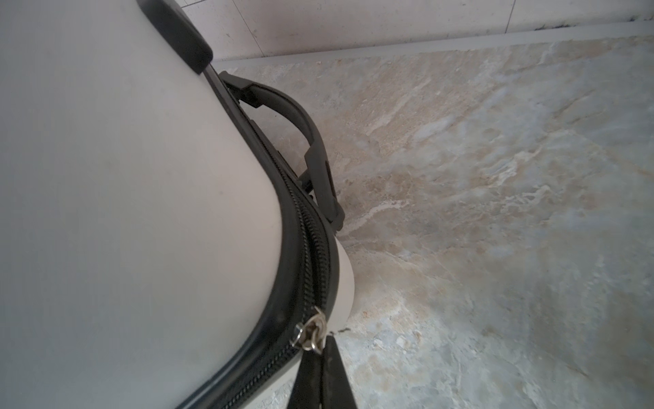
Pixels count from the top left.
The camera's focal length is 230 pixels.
Prompt: Guess how far the spot at x=418, y=309 is from the lens. Round it.
Response: 17cm.

Prompt: Which has the larger distance to the camera, the spot at x=461, y=122 or the spot at x=415, y=307?
Response: The spot at x=461, y=122.

Prompt: Who's closer to the camera, the spot at x=239, y=31 or the spot at x=341, y=71?
Response: The spot at x=341, y=71.

Prompt: Check whether the distance from the camera to the spot at x=577, y=122 is below 34cm. Write 1 for yes and 0 for no.
Response: 1

Prompt: the depth at the spot at x=510, y=119? Round it.
Response: 19cm.

Prompt: Estimate the real-world distance between the spot at x=510, y=119 and the spot at x=418, y=309. Round it.
Response: 16cm.

Prompt: Distance, the spot at x=239, y=31 to the spot at x=415, y=307? Round it.
Response: 44cm.

